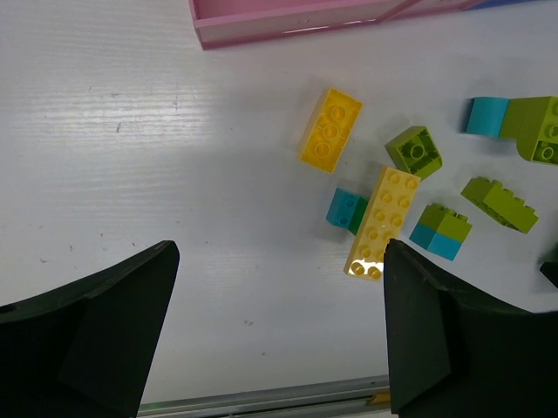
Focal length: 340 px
(1) Give me the longest visible dimension of the yellow brick at pixel 332,122. Report lengths in mm. A rough figure will do.
Solution: 61 millimeters
(2) How wide must the gripper open to fit around the yellow brick at pixel 332,122? Report lengths in mm. A rough figure will do.
Solution: 34 millimeters
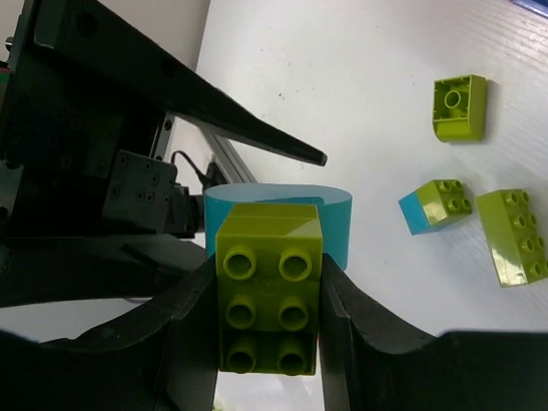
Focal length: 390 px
(3) Give me the longest visible dimension of the lime-on-cyan brick at pixel 440,203. Report lengths in mm. A rough figure will do.
Solution: 50 millimeters
(4) How wide must the gripper open to fit around the lime green lego at pixel 517,249? Report lengths in mm. A rough figure will do.
Solution: 34 millimeters
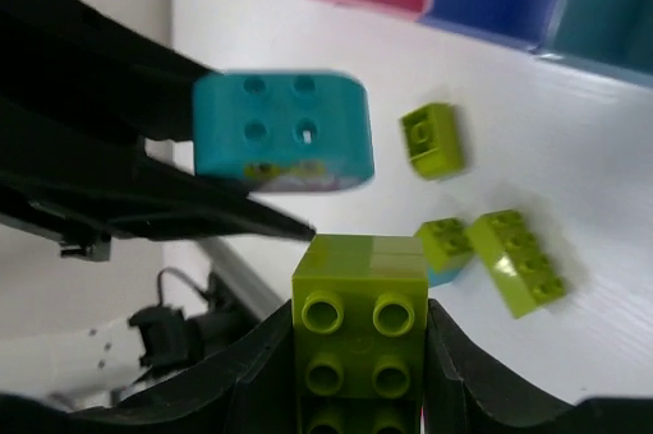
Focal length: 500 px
(5) How wide must the gripper open to fit around the lime green brick at pixel 430,127? Report lengths in mm. A rough figure will do.
Solution: 37 millimeters
